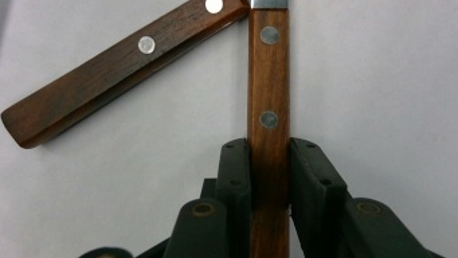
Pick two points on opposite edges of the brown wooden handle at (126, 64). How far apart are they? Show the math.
Physical size ≈ 1.5 cm
Endpoints: (115, 45), (137, 82)
Apparent size = sqrt((137 - 115)^2 + (82 - 45)^2) = 43 px
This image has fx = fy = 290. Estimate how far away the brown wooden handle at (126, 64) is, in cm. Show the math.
Distance from the camera = focal length * physical size / apparent size = 290 * 1.5 / 43 = 10.1 cm
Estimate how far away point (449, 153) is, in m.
0.107
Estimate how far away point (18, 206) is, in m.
0.117
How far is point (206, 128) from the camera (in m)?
0.110
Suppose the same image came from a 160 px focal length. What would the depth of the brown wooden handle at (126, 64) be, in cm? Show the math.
Distance from the camera = focal length * physical size / apparent size = 160 * 1.5 / 43 = 5.6 cm
